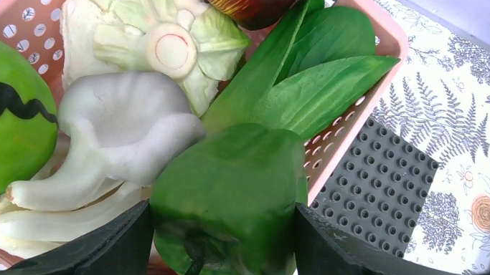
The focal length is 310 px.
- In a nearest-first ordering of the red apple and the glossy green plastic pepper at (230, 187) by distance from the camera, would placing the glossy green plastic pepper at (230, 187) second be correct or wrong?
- Wrong
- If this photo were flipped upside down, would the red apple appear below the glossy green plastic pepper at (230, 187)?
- Yes
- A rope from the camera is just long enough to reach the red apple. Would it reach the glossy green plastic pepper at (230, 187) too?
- Yes
